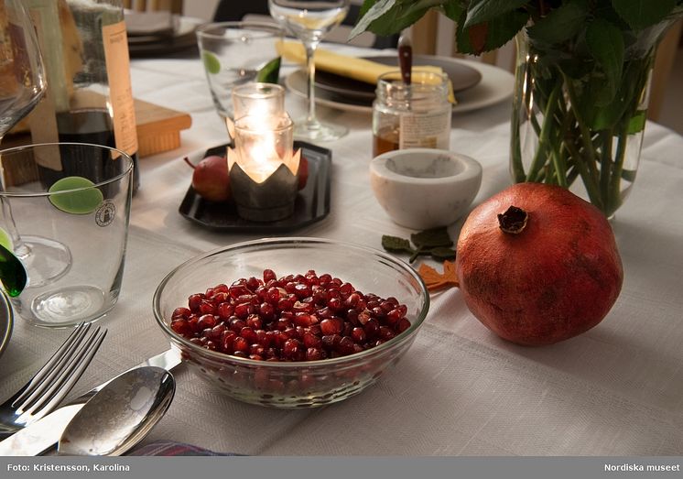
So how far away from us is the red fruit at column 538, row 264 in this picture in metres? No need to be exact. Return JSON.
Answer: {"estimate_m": 0.8}
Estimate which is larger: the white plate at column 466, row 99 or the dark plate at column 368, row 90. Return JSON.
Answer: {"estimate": "white plate"}
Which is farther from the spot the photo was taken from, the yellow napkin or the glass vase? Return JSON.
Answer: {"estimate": "yellow napkin"}
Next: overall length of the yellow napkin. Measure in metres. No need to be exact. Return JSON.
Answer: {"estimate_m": 0.2}
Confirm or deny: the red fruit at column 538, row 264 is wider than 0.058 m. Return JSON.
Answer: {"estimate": true}
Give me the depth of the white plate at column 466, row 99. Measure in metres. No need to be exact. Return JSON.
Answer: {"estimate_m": 1.3}
